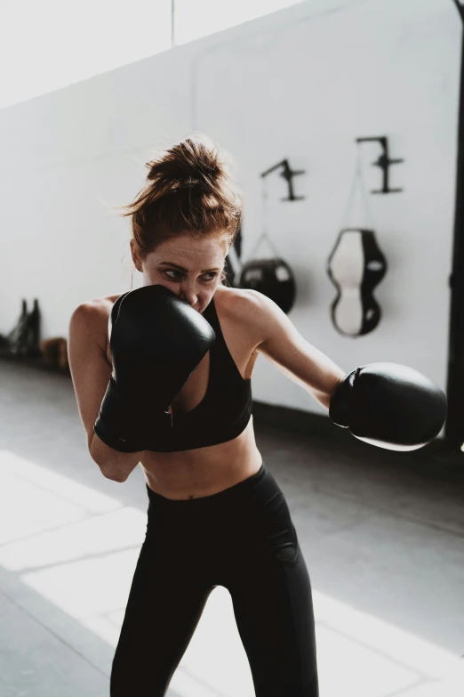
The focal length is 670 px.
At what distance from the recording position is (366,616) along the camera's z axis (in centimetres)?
214

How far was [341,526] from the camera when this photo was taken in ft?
9.39

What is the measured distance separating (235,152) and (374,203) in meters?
1.30

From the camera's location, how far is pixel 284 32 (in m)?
4.32

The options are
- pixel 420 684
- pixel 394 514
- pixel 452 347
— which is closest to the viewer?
pixel 420 684

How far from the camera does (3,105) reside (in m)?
7.39

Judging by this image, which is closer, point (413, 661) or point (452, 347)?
point (413, 661)

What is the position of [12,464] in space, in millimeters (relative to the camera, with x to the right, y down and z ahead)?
(-1235, 651, 3764)

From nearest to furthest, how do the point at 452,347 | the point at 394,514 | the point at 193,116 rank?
the point at 394,514 → the point at 452,347 → the point at 193,116

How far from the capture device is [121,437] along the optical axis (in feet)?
3.23

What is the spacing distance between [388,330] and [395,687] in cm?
246

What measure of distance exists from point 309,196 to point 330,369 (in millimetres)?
3261

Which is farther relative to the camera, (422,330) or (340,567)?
(422,330)

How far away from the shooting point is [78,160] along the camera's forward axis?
636 centimetres

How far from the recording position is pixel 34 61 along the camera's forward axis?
22.4 feet

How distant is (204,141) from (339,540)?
79.1 inches

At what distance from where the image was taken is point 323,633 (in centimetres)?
206

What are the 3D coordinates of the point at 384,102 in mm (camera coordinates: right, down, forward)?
(877, -1411, 3840)

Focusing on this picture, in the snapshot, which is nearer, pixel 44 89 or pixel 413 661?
pixel 413 661

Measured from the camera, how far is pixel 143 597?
113 centimetres

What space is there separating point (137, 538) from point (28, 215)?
17.2 feet

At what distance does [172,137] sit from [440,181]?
2372 mm

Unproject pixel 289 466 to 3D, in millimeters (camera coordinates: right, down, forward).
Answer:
(317, 654, 3693)
